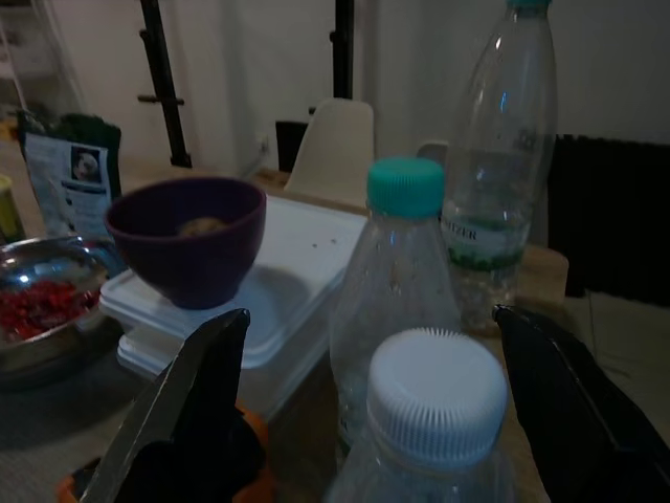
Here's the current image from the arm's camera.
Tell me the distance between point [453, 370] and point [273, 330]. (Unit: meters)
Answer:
Looks like 0.187 meters.
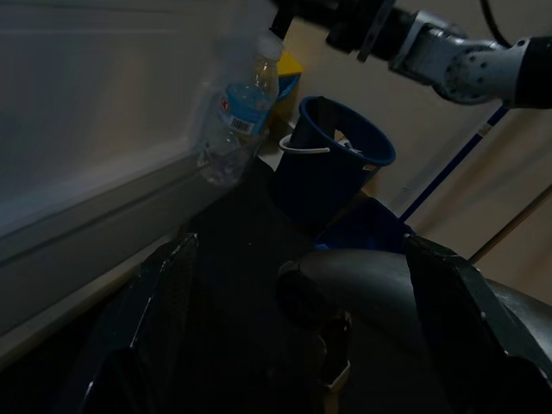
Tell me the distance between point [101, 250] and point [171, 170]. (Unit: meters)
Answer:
Looks like 0.130 meters.
